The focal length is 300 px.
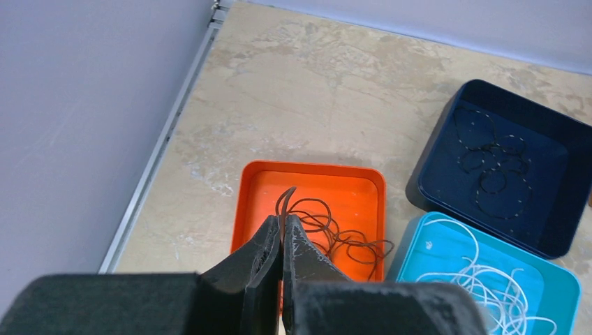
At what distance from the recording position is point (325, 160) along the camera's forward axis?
1.453 feet

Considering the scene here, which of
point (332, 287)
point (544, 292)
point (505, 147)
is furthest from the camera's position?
point (505, 147)

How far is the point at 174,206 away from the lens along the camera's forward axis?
0.44m

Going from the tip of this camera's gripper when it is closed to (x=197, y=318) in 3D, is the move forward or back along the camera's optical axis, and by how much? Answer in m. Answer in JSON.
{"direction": "back", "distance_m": 0.115}

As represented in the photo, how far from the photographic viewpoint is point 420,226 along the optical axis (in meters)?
0.35

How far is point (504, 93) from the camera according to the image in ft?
1.31

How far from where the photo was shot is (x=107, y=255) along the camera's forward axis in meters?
0.43

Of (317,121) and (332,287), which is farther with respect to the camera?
(317,121)

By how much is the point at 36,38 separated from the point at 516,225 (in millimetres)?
596

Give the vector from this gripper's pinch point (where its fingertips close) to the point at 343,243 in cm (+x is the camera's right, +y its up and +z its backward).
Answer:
(6.5, -7.4, -25.5)

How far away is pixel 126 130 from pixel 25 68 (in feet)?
0.50

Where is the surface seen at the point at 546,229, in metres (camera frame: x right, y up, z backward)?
(0.325, -0.078, -0.391)

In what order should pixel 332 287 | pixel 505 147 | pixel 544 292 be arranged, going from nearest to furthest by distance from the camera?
pixel 332 287, pixel 544 292, pixel 505 147

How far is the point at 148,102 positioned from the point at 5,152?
19.8cm

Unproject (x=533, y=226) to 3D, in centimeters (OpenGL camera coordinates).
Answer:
(31.4, -7.6, -40.1)

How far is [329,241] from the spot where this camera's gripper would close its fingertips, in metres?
0.28

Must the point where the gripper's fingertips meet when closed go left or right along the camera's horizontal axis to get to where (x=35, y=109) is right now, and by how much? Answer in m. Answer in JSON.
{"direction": "left", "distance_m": 0.266}

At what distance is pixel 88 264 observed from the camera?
42.3cm

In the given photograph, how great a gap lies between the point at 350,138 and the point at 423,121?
113 mm

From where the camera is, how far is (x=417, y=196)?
1.271 ft

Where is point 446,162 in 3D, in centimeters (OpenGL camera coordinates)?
(21.0, 1.1, -42.9)

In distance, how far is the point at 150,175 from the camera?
1.525ft

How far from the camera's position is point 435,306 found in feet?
0.10

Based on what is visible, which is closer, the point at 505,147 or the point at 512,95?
the point at 512,95

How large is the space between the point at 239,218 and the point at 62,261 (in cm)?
23.8

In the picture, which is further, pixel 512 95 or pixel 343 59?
pixel 343 59

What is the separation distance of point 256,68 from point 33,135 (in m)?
0.30
